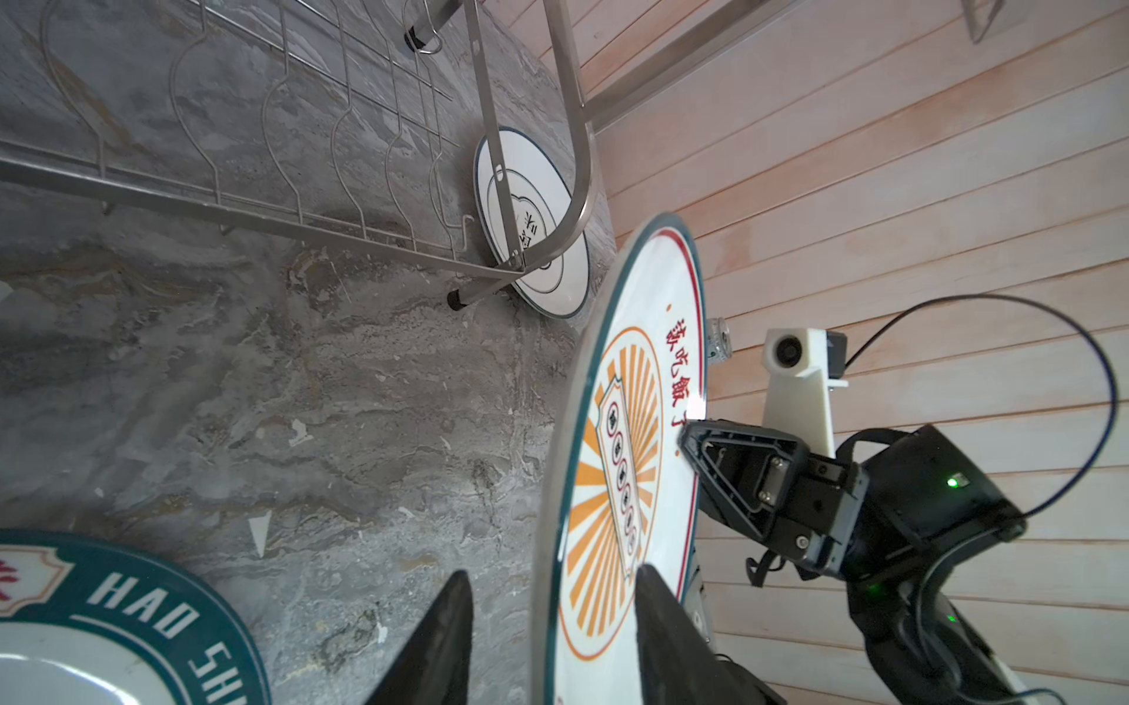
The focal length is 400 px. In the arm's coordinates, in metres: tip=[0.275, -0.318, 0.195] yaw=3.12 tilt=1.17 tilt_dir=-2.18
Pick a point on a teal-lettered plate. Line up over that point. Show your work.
Teal-lettered plate: at (115, 630)
Going straight down, the gripper lands at: (252, 571)
Gap right in the picture ≈ -0.045 m
Gap up in the picture ≈ -0.018 m
Picture right, in the arm's axes = (cos(yaw), sin(yaw)) = (cos(3.12), sin(3.12)) = (-1.000, 0.022)
Picture up, in the arm's axes = (-sin(yaw), cos(yaw)) = (-0.022, -1.000)
Move = gap right * picture right + gap up * picture up = -0.045 * (-1.000, 0.022) + (-0.018) * (-0.022, -1.000) = (0.045, 0.017) m
New position = tip + move = (0.275, -0.318) + (0.045, 0.017) = (0.320, -0.301) m
Distance to move = sqrt(0.045^2 + 0.017^2) = 0.048 m
Lined up already (within 0.02 m)? 0.048 >= 0.02, so no
